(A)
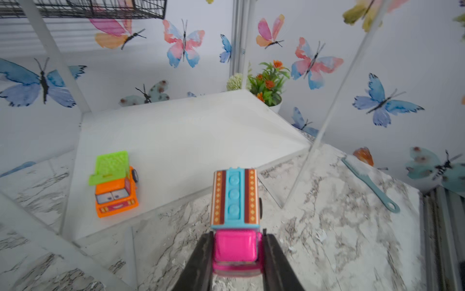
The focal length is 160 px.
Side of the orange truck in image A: left.
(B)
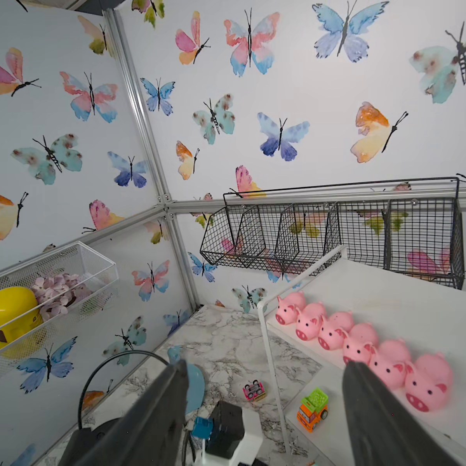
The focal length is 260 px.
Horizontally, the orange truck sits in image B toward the right.
